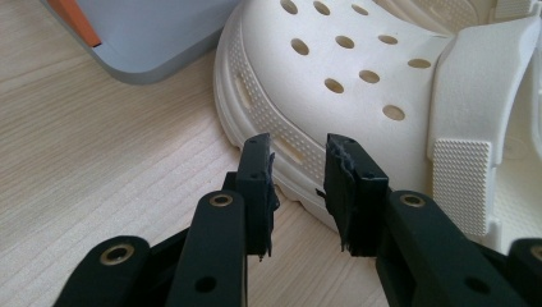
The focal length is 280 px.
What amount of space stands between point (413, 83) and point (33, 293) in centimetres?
18.2

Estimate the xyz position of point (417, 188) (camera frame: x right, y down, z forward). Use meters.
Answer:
(0.052, 0.013, 0.099)

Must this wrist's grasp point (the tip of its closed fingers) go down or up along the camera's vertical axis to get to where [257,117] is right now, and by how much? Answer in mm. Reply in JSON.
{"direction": "up", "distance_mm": 19}

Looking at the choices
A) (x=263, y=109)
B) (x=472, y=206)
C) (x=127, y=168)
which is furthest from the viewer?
(x=127, y=168)

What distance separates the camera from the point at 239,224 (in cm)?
6.4

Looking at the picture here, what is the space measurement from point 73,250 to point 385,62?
16.5cm

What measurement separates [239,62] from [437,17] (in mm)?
201

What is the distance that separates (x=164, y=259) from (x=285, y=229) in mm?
103

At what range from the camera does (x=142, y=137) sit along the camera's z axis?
0.519ft

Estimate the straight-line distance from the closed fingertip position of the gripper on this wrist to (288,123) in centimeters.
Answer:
1.5

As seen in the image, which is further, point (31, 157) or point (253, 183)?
point (31, 157)

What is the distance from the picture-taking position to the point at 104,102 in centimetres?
16.0

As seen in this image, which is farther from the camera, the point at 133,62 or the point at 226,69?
the point at 133,62

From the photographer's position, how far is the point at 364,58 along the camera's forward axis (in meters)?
0.113

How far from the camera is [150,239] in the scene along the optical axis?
14.1cm

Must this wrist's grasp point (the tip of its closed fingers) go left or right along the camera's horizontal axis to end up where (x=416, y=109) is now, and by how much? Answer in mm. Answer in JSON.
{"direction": "right", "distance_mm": 41}

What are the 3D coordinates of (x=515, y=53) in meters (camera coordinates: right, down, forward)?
(0.086, -0.035, 0.097)

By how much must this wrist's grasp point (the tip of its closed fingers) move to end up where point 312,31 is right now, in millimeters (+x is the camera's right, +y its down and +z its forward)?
(8, -54, 6)

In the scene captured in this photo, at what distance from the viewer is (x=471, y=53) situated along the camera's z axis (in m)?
0.105

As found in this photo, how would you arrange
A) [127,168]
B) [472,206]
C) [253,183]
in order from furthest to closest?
[127,168] > [472,206] > [253,183]

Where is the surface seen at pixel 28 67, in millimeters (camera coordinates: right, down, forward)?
(-138, -49, 157)

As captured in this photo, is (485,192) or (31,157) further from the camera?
(31,157)

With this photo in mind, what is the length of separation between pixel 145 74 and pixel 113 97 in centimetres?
2.3

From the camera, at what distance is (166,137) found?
16.2cm

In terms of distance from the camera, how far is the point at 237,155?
16.8 centimetres

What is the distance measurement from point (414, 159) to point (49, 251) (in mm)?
164

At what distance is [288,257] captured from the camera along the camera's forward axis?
154 millimetres
